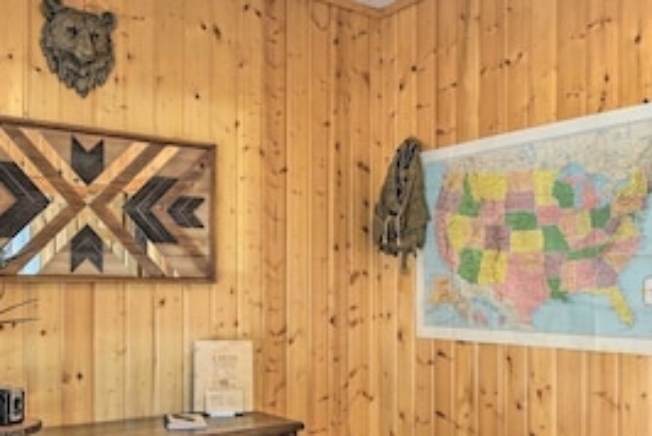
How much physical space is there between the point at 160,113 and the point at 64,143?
46 centimetres

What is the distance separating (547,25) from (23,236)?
2.26 meters

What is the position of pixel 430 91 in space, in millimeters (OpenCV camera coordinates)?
(499, -594, 3720)

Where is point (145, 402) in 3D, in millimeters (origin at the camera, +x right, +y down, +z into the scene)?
(-762, 784, 3033)

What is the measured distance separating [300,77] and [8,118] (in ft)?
4.75

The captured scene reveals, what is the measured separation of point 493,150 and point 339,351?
125 centimetres

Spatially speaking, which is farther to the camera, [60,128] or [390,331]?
[390,331]

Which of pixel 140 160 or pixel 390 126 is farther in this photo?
pixel 390 126

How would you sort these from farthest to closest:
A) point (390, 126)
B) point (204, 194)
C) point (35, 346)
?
point (390, 126) → point (204, 194) → point (35, 346)

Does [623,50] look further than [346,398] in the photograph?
No

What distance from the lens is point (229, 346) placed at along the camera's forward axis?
309 cm

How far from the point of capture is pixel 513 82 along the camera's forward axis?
333 centimetres

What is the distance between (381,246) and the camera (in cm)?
379

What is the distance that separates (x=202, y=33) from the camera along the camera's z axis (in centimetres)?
340

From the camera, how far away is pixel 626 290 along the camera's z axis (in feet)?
9.16

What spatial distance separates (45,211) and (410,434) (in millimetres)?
2050

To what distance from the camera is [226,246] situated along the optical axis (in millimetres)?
3372

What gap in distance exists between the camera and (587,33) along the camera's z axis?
305 cm

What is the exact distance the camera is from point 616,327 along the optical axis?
281 centimetres

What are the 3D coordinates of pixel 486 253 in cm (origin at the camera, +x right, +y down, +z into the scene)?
(71, 17, 335)

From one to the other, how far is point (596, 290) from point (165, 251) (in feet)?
5.72

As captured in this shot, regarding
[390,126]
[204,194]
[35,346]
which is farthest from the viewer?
[390,126]

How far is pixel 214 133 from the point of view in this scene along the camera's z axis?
11.1ft
